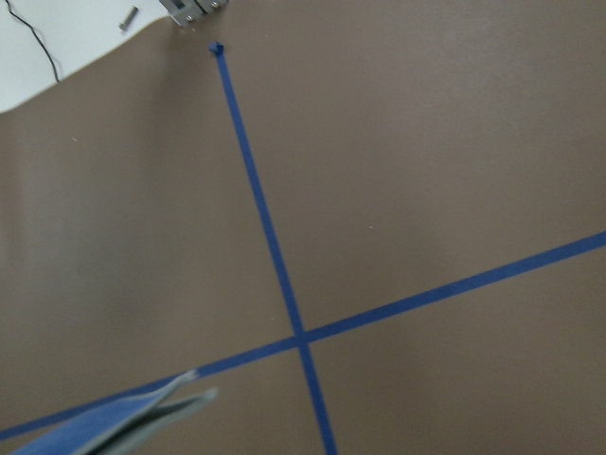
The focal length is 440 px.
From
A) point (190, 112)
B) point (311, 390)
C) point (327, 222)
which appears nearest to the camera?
point (311, 390)

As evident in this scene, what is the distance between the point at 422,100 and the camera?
0.39 metres

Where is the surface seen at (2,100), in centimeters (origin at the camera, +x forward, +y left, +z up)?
(74.5, 51.6, 21.4)

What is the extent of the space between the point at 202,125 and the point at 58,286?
0.800 ft

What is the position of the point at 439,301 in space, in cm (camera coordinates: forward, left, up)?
(35.5, -11.0, -6.1)

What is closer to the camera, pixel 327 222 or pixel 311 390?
pixel 311 390

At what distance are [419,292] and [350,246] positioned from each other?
0.07 meters

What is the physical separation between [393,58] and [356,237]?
173mm

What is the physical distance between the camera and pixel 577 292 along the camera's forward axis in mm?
324

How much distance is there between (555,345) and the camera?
0.32 metres

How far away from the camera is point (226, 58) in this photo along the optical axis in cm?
47.5

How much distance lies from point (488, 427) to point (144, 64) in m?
0.51

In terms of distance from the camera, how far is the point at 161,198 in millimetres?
468

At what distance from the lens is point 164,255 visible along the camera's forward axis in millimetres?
453

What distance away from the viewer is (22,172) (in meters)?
0.55

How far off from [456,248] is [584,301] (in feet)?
0.32

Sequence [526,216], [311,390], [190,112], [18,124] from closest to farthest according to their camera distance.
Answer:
[526,216] < [311,390] < [190,112] < [18,124]

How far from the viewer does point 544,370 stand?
1.055 feet

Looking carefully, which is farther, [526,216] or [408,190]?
[408,190]

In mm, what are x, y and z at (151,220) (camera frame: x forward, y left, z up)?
(466, 162, 6)

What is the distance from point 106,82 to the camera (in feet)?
1.74

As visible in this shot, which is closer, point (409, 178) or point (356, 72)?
point (409, 178)

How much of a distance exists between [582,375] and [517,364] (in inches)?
1.69
